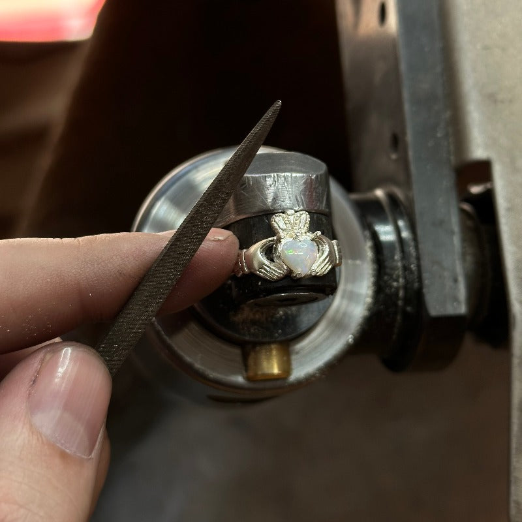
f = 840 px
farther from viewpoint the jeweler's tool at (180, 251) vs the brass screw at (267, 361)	The brass screw
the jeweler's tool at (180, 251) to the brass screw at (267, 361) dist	0.036 metres
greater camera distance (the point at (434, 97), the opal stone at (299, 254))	The point at (434, 97)
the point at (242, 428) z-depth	0.216 metres
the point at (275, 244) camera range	0.156 metres
